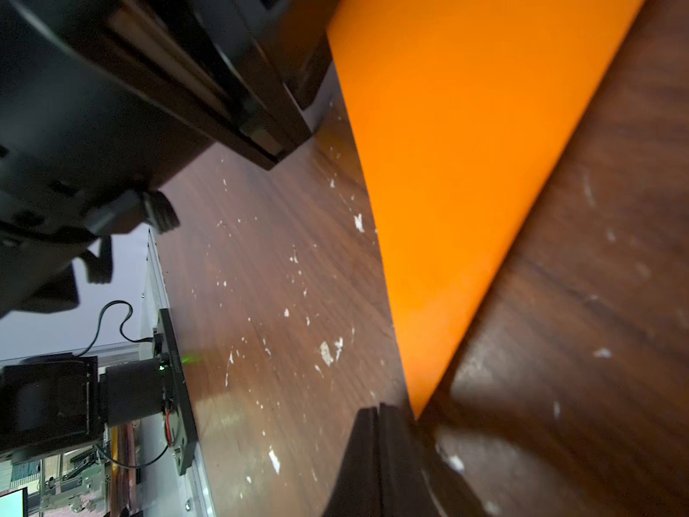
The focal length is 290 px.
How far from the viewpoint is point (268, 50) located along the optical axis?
0.243 ft

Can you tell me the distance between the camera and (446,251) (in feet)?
0.262

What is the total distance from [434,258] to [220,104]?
0.239 ft

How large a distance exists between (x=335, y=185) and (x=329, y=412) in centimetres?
9.2

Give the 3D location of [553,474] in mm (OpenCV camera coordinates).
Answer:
(48, 46, 63)

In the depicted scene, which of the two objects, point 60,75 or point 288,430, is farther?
point 288,430

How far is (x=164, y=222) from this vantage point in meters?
0.104

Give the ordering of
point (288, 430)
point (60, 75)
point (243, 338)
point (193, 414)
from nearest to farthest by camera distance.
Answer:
point (60, 75), point (288, 430), point (243, 338), point (193, 414)

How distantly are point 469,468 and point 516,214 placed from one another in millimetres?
66

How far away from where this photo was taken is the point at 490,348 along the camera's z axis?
7.4cm

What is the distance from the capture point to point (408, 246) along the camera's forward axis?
8.9cm

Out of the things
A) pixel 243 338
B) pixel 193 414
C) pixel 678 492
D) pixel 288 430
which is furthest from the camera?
pixel 193 414

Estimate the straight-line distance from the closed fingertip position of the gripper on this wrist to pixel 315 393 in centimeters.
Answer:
4.7

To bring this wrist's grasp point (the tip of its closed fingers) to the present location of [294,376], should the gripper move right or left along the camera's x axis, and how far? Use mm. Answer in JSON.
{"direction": "left", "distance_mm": 32}

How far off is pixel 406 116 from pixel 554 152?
0.040 metres

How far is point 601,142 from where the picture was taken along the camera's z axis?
2.21 inches

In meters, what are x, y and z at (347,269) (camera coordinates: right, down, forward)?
(0.002, 0.004, 0.119)

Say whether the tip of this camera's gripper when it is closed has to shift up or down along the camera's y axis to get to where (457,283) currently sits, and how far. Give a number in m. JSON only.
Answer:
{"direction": "up", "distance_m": 0.045}

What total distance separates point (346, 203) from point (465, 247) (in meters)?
0.057

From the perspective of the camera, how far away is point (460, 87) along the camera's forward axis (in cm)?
7.2

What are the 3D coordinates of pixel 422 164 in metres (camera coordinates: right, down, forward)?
(0.023, -0.025, 0.082)

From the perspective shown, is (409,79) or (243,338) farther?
(243,338)

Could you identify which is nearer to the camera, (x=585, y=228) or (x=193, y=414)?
(x=585, y=228)

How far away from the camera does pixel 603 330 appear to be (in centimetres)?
5.6

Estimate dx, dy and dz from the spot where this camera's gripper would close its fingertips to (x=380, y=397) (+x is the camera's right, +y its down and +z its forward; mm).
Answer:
(6, -4, 11)

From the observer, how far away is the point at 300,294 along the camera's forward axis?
0.147m
